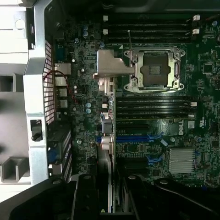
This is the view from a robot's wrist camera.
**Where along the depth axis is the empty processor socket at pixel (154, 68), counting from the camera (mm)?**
299

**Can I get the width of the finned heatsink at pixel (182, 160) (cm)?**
4.4

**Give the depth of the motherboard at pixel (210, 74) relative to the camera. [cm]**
30.4

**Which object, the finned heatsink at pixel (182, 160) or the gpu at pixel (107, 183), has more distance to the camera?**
finned heatsink

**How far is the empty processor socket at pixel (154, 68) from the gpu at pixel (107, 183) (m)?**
0.225

